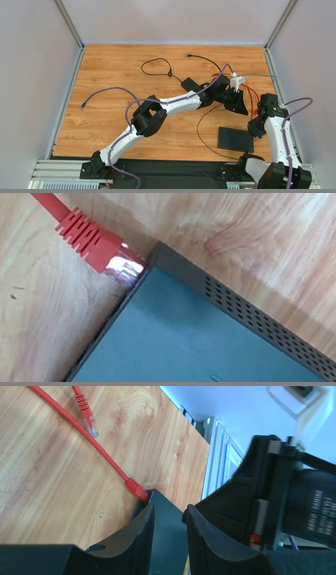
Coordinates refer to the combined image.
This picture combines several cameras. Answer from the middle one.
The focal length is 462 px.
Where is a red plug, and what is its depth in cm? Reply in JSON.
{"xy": [91, 239], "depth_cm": 16.5}
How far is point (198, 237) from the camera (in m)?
0.178
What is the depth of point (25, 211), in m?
0.175
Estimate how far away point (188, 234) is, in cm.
17.7
